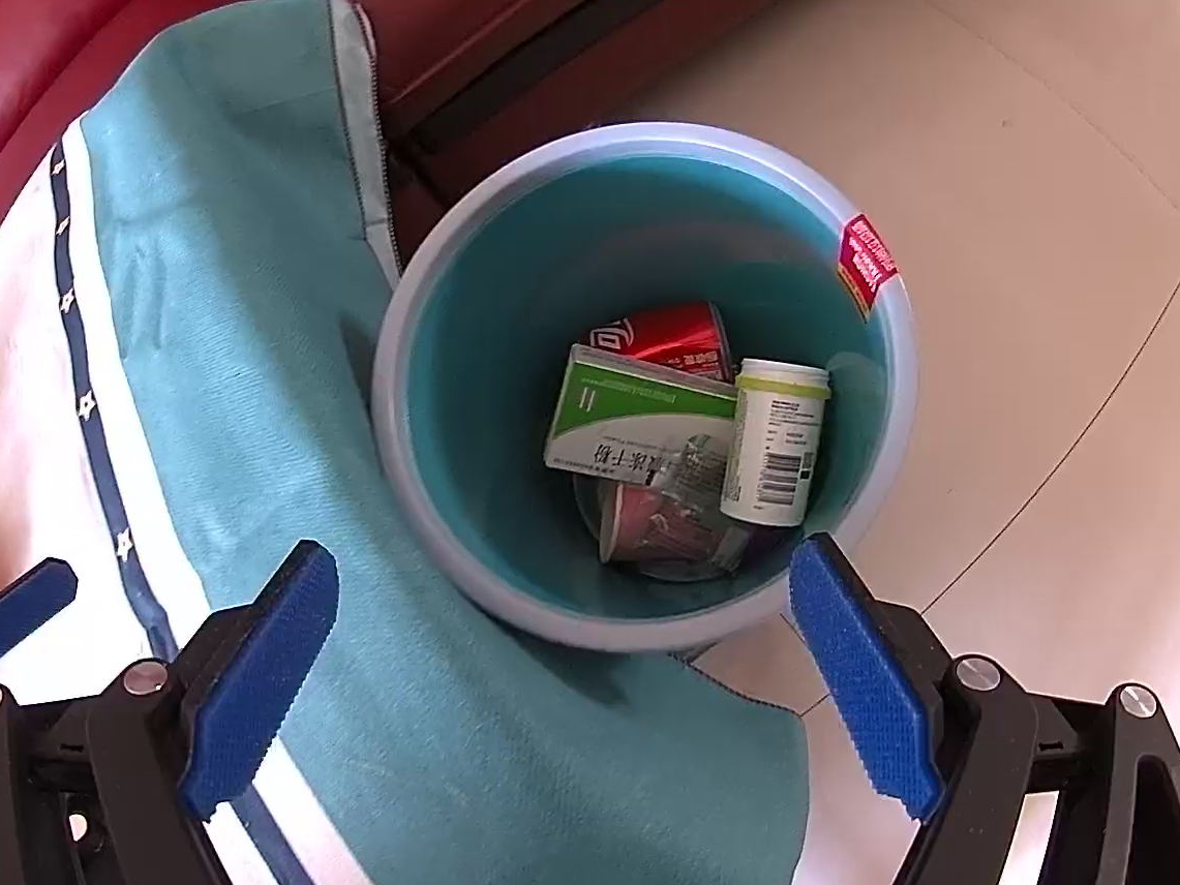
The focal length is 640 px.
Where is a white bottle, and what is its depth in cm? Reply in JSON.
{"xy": [777, 451], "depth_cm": 32.5}
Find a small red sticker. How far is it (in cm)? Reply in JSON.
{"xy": [867, 260], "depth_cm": 23.8}
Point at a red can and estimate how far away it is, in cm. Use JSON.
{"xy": [678, 337], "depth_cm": 39.6}
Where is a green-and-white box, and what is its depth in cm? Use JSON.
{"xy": [627, 425], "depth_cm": 37.6}
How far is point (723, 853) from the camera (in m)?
0.169
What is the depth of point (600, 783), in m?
0.172
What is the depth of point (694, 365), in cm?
39.4
